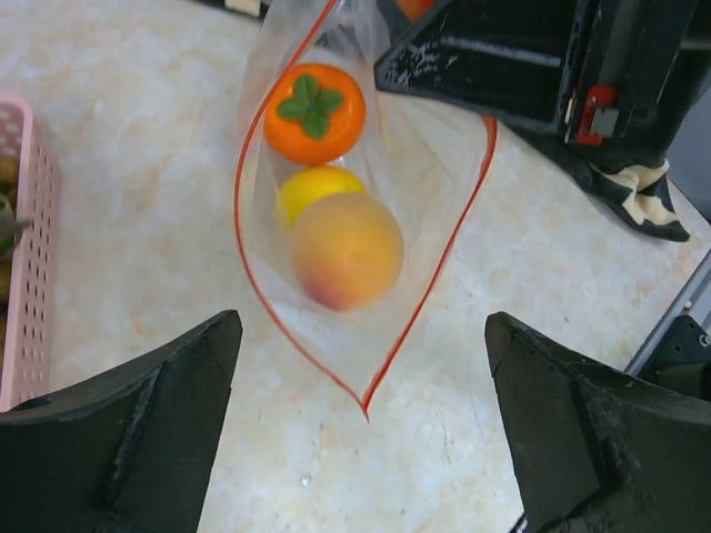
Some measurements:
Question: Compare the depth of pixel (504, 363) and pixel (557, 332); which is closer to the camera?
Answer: pixel (504, 363)

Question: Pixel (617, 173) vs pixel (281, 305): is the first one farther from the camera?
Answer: yes

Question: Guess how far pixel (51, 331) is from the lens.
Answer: 333 millimetres

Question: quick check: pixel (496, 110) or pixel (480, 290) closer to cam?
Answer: pixel (496, 110)

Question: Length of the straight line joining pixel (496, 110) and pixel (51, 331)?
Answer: 354 millimetres

